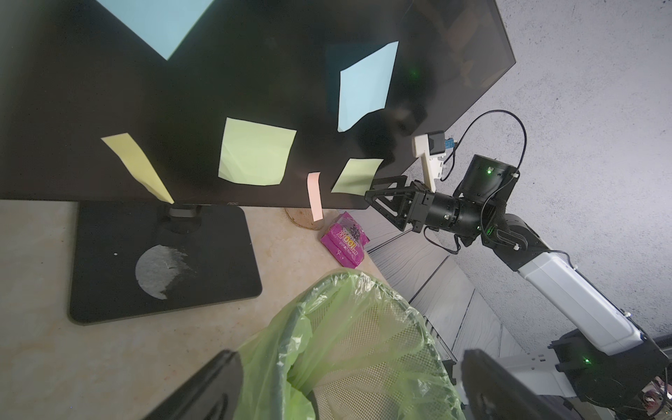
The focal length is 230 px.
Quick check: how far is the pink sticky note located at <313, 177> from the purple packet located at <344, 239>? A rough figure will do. 33 cm.
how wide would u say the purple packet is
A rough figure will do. 14 cm.
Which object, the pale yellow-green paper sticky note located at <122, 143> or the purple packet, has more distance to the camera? The purple packet.
